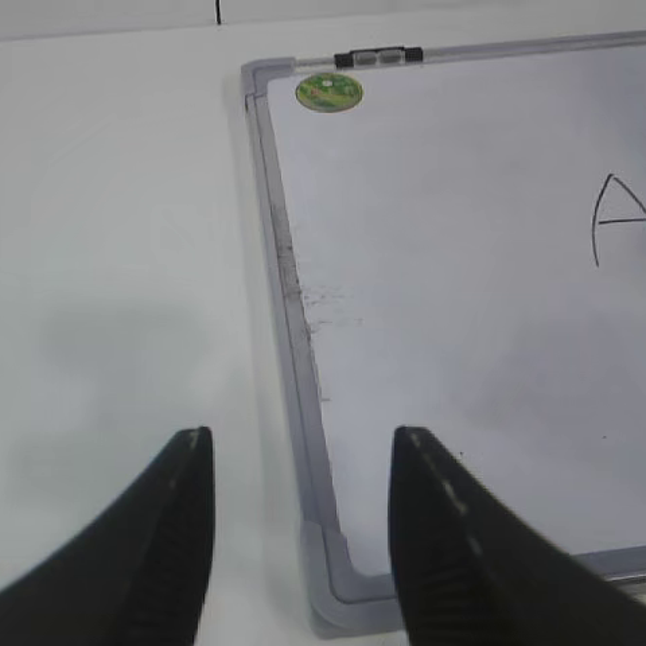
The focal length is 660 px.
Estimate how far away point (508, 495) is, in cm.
32.6
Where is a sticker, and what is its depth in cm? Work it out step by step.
Location: (323, 93)
Edges: (296, 92), (362, 92)
Span in the image = 362 - 296 = 66 px
Actual span ≈ 5.4 cm
Distance = focal length × actual span / span in the image = 660 × 5.4 / 66 = 54.0 cm
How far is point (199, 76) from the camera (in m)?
0.570
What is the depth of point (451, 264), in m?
0.422
